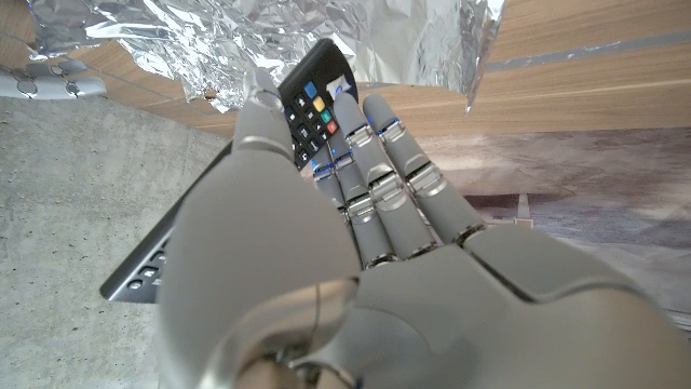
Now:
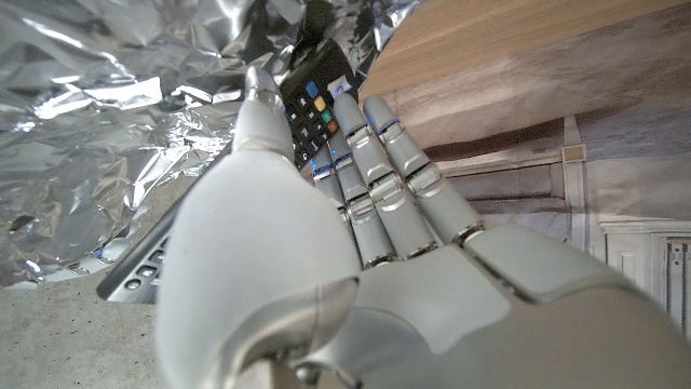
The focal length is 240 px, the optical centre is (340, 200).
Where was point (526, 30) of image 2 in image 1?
[497, 119]
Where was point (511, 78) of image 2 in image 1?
[482, 152]
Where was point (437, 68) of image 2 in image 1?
[425, 129]
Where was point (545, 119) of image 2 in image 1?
[505, 192]
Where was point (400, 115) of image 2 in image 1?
hidden
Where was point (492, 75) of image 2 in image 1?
[468, 146]
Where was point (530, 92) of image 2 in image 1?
[496, 167]
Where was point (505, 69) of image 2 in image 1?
[479, 144]
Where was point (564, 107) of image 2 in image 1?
[520, 186]
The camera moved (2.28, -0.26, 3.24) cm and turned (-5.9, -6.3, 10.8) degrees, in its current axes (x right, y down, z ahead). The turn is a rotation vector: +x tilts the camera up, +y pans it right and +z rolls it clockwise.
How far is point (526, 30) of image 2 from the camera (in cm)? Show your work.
In image 1: (497, 119)
Lens distortion: small, but non-square pixels can throw off triangulation
Estimated depth: about 37.3 cm
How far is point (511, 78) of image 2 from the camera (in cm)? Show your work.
In image 1: (482, 152)
Lens distortion: small, but non-square pixels can throw off triangulation
Estimated depth: about 45.1 cm
